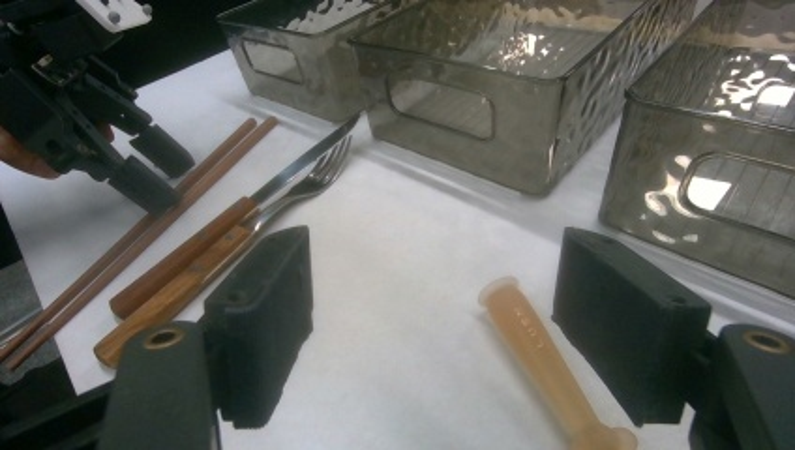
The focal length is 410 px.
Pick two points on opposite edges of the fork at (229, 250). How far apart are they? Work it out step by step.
True size ~ 19.5 cm
Endpoints: (100, 359), (348, 150)
Size in pixels = sqrt((348 - 100)**2 + (359 - 150)**2) = 324 px
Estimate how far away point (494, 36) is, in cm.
41.0
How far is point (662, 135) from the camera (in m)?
0.173
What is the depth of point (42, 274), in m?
0.266
